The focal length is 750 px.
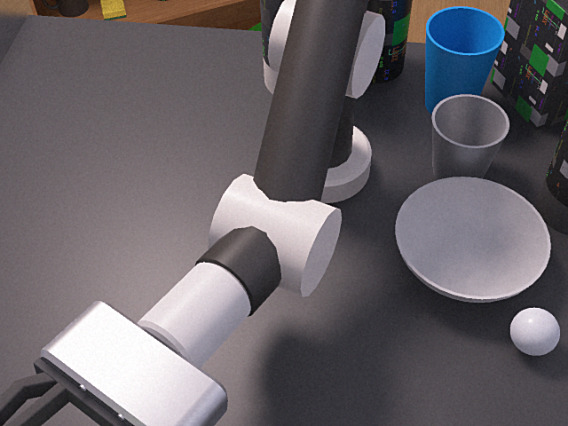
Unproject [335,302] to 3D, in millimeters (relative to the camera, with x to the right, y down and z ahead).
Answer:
(50, 87, 725)

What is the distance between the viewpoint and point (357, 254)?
76.0 cm

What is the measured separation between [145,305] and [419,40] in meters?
1.759

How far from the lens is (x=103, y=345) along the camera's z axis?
51.3 centimetres

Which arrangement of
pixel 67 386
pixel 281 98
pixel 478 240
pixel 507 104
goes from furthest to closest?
1. pixel 507 104
2. pixel 478 240
3. pixel 281 98
4. pixel 67 386

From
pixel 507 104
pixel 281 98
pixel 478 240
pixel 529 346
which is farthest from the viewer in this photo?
pixel 507 104

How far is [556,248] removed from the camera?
0.760m

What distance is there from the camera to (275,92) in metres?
0.618

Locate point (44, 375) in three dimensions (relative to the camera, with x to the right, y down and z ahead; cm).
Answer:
(-16.2, 11.0, 50.6)

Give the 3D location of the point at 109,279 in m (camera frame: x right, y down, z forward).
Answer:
(-0.175, 0.066, 0.748)

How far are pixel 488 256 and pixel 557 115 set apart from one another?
0.716ft

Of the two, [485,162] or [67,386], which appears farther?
[485,162]

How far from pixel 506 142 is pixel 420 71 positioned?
0.150 m

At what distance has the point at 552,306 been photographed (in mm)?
717

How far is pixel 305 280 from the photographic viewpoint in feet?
1.938

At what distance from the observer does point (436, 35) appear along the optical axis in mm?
847

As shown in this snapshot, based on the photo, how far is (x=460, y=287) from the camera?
72.7cm

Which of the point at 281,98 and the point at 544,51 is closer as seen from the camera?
the point at 281,98

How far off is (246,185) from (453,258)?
10.12 inches

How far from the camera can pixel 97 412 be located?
493mm

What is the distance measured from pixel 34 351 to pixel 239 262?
26.0 cm

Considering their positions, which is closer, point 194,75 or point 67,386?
point 67,386

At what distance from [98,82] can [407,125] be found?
1.268 ft
